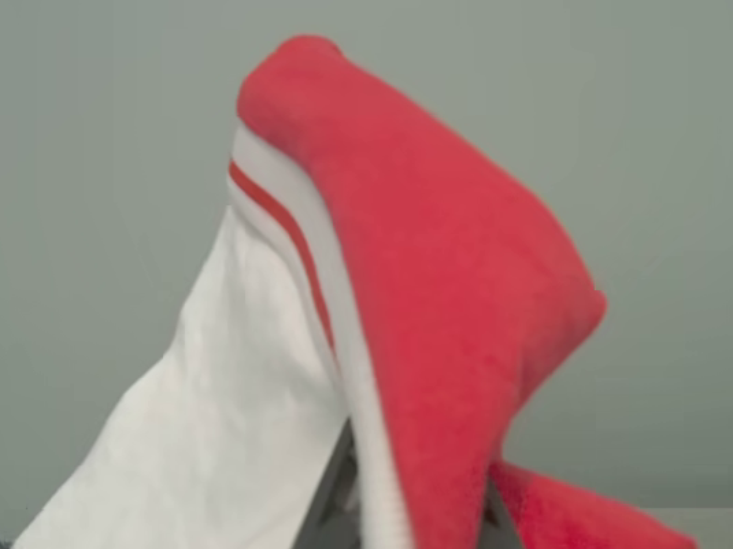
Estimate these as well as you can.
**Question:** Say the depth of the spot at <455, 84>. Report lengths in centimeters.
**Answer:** The camera is 43.0 cm from the spot at <455, 84>.

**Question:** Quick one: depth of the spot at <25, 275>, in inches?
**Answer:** Its depth is about 21.5 in.

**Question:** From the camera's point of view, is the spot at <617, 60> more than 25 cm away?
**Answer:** yes

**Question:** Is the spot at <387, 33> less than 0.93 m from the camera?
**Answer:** yes

